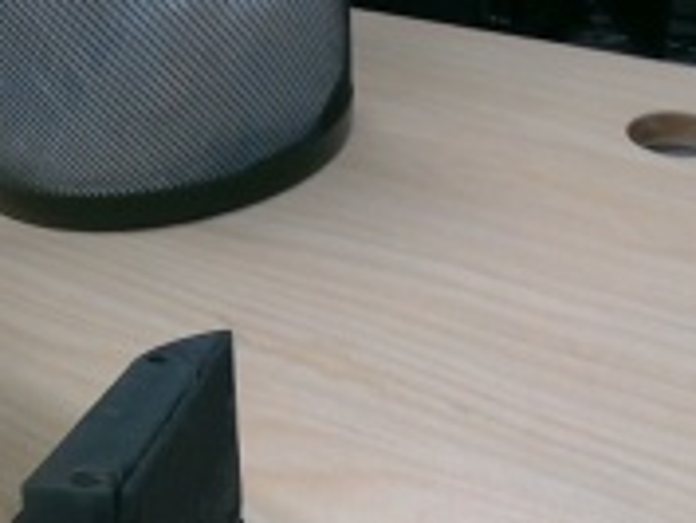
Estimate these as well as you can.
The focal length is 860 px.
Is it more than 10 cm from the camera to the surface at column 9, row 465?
Yes
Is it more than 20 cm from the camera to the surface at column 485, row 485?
Yes
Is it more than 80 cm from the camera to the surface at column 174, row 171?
No
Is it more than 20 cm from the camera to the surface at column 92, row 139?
Yes
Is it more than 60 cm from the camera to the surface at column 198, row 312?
No
